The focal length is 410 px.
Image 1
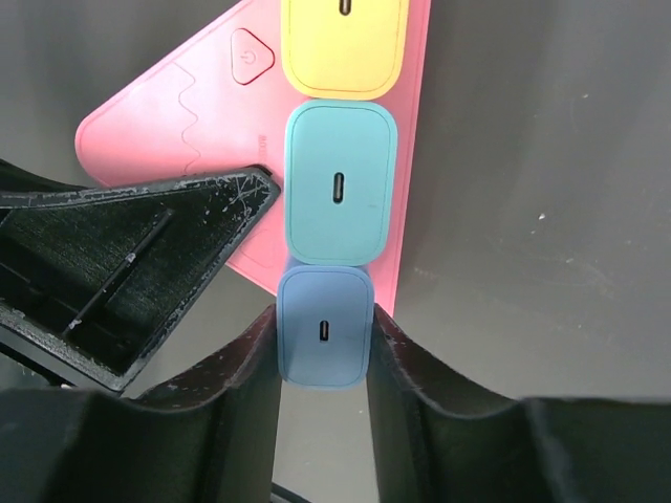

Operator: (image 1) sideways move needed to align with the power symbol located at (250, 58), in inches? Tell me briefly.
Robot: Maybe 0.9 inches left.
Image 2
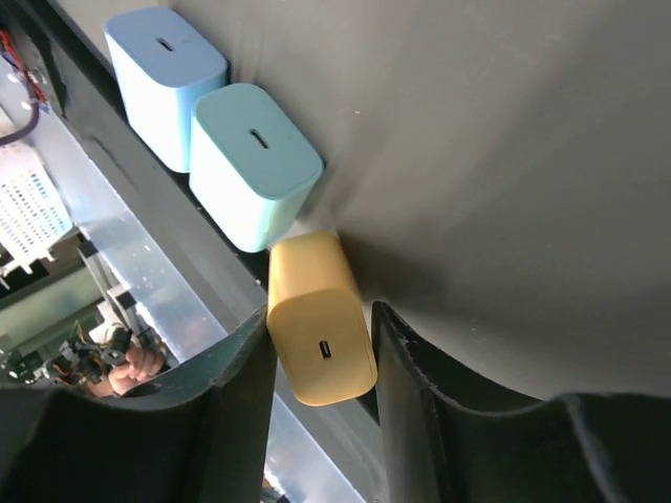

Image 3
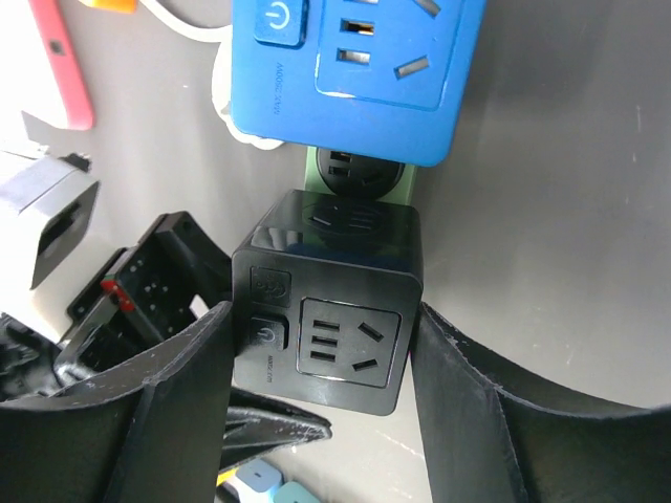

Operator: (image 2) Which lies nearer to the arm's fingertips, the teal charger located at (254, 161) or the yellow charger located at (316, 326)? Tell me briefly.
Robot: The nearer one: the yellow charger.
